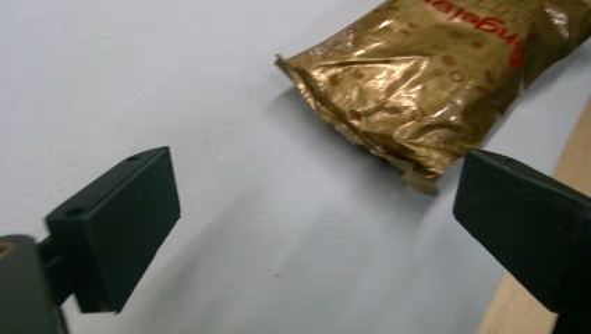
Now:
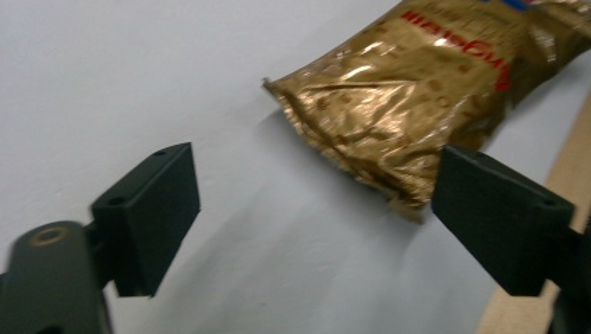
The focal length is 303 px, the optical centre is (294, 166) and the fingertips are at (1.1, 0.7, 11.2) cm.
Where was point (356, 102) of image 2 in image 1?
[369, 77]
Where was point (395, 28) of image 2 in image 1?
[406, 6]
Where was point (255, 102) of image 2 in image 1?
[268, 79]
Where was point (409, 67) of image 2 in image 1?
[421, 43]
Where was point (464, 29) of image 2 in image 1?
[477, 7]
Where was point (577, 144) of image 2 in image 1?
[588, 126]
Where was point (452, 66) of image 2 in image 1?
[465, 41]
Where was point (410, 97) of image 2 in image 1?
[423, 72]
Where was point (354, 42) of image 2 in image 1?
[366, 20]
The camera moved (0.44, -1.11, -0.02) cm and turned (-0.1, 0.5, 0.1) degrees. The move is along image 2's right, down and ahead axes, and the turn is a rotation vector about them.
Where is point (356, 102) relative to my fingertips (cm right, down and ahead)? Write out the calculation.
In image 1: (369, 77)
Lens distortion: small
With the camera's turn undone = (369, 77) rotated by (0.1, -0.5, -0.1) degrees = (366, 76)
Parallax in y = 76 - 102 = -26 px
Pixels from centre = 76 - 166 = -90 px
Depth = (focal length * move down - pixels from centre * move ahead) / parallax = (303 * (-1.11) - (-90) * (-0.02)) / (-26) = (-336.33 - 1.8) / (-26) = -338.13 / (-26) = 13.0 cm
Right of the camera = (x - centre x) * depth / focal length = (356 - 294) * 13.0 / 303 = 2.7 cm
Down from the camera = (y - centre y) * depth / focal length = (102 - 166) * 13.0 / 303 = -2.7 cm
Offset = (right, down, depth) - fingertips = (2.7, -2.7, 13.0) - (1.1, 0.7, 11.2) = (1.6, -3.4, 1.8) cm
Between the fingers? no
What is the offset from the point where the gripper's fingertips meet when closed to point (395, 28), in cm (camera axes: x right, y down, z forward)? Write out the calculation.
In image 1: (406, 6)
Lens distortion: small
With the camera's turn undone = (406, 6) rotated by (0.1, -0.5, -0.1) degrees = (403, 6)
Parallax in y = 6 - 28 = -22 px
Pixels from centre = 6 - 166 = -160 px
Depth = (focal length * move down - pixels from centre * move ahead) / parallax = (303 * (-1.11) - (-160) * (-0.02)) / (-22) = (-336.33 - 3.2) / (-22) = -339.53 / (-22) = 15.4 cm
Right of the camera = (x - centre x) * depth / focal length = (395 - 294) * 15.4 / 303 = 5.1 cm
Down from the camera = (y - centre y) * depth / focal length = (28 - 166) * 15.4 / 303 = -7.0 cm
Offset = (right, down, depth) - fingertips = (5.1, -7.0, 15.4) - (1.1, 0.7, 11.2) = (4.0, -7.7, 4.2) cm
Between the fingers? no
